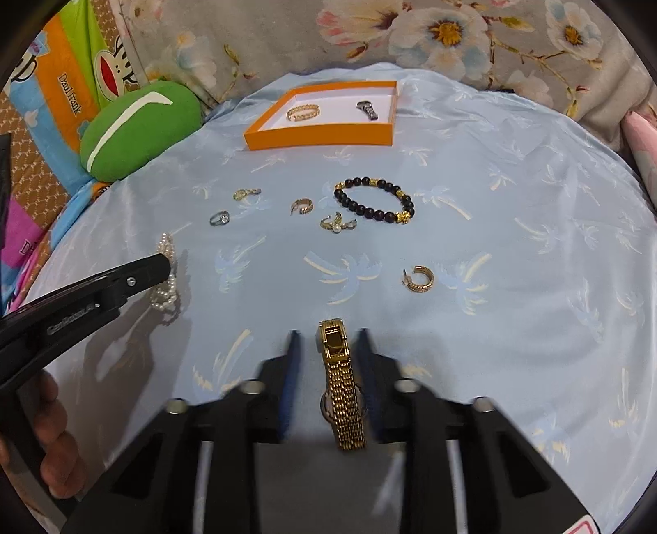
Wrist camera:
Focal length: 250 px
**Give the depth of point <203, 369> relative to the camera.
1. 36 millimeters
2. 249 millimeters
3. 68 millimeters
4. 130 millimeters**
4

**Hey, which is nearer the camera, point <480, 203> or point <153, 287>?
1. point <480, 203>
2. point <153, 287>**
2

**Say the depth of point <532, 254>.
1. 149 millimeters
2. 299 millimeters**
1

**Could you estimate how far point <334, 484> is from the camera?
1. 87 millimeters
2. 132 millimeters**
1

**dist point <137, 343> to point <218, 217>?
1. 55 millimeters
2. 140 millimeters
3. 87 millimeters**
2

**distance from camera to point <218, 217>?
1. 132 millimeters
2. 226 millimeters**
2

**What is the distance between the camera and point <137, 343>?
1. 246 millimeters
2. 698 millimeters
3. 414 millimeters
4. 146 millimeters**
4

